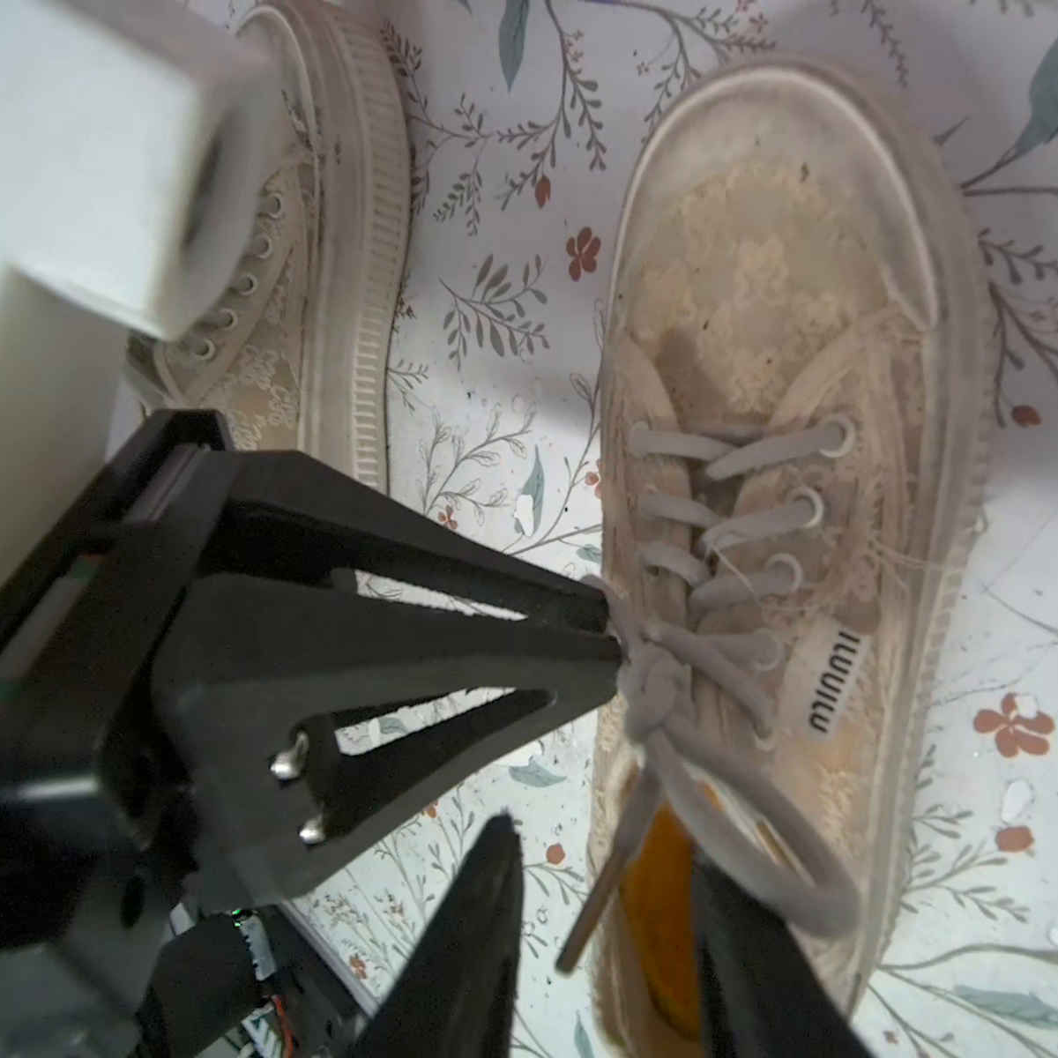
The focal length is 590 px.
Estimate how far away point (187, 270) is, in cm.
7.5
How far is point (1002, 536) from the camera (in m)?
0.158
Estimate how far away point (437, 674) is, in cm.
10.2
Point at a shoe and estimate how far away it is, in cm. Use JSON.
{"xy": [798, 328], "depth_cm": 13.8}
